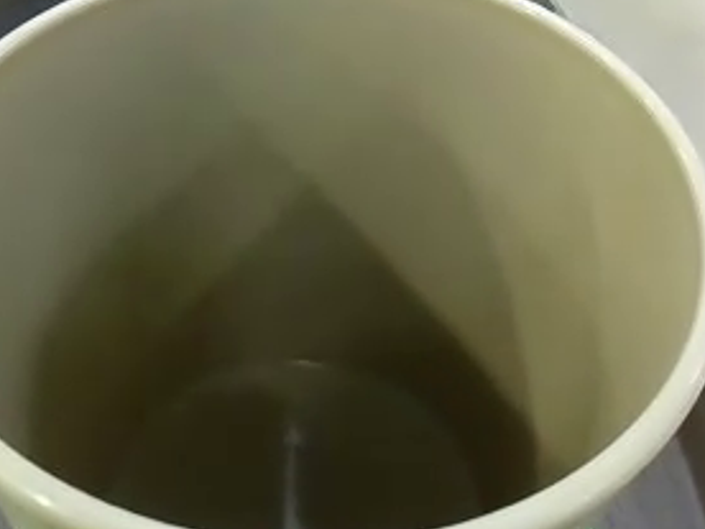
> How far is the spot at x=392, y=175 from where the picture was taken? Tell me briefly.
Approximately 13.4 cm.
> Depth of the spot at x=427, y=451 from the viewer? Tell me briefly.
Roughly 15.8 cm from the viewpoint.
> the depth at the spot at x=494, y=218? Tell me briefly.
Estimated at 12.8 cm.
> Of the spot at x=348, y=218 and the spot at x=606, y=284, which has the smaller depth? Tell me briefly.
The spot at x=606, y=284 is the nearer one.
> Find the distance between the spot at x=494, y=218 and the spot at x=606, y=284. Tell me briefly.
It comes to 2.2 cm.
